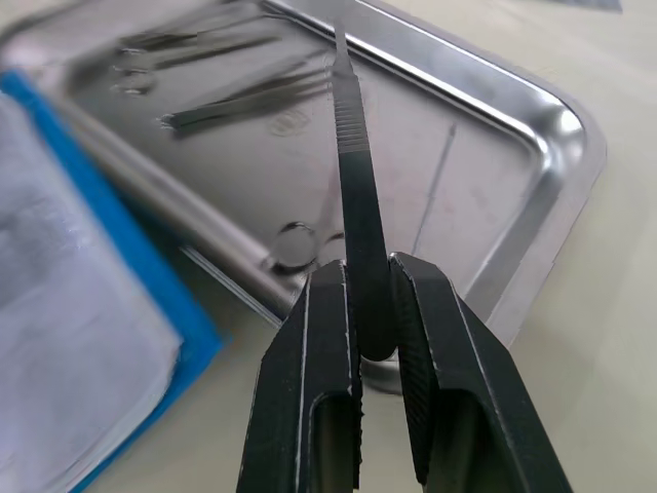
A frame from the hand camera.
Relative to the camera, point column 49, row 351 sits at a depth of 12.2 centimeters.
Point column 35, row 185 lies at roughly 15.2 centimeters from the camera.
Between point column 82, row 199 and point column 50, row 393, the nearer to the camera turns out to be point column 50, row 393.
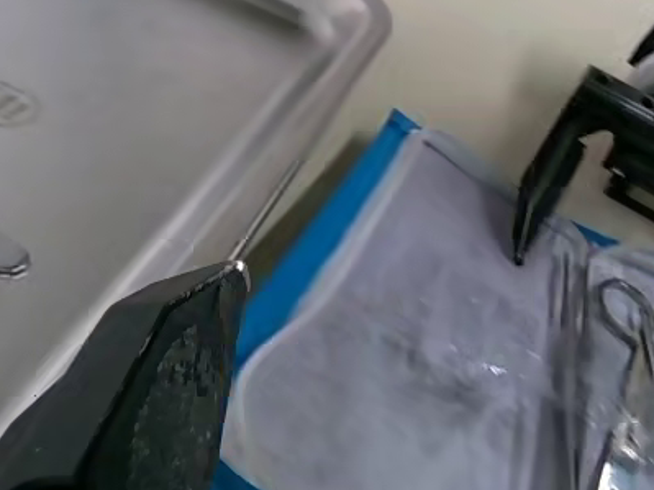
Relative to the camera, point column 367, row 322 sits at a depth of 15.9 centimeters.
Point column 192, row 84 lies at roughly 23.1 centimeters from the camera.
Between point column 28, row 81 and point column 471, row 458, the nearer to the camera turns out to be point column 471, row 458.
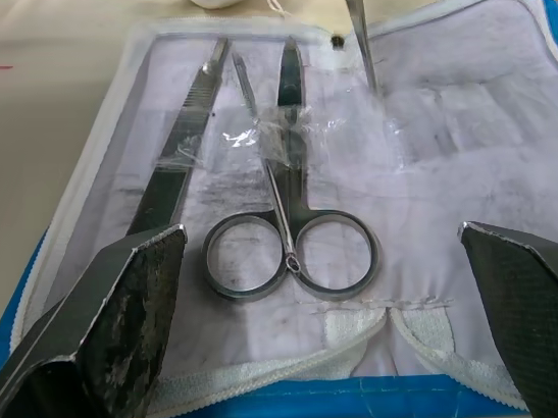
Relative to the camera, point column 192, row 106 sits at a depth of 14.0 centimeters.
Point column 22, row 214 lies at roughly 11.4 centimeters from the camera.
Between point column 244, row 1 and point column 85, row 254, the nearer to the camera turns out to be point column 85, row 254.
